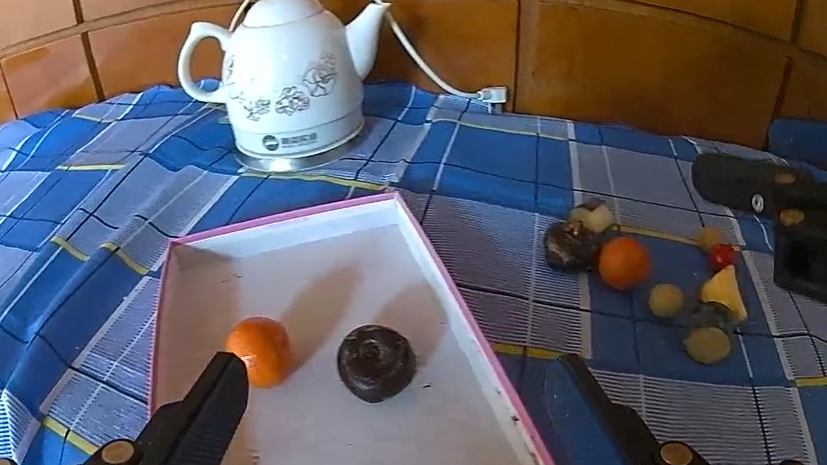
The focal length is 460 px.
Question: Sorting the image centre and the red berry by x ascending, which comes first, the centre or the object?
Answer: The centre.

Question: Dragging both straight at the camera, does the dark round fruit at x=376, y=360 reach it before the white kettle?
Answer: Yes.

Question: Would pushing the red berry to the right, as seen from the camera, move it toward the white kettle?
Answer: No.

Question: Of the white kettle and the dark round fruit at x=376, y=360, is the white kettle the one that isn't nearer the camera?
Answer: Yes.

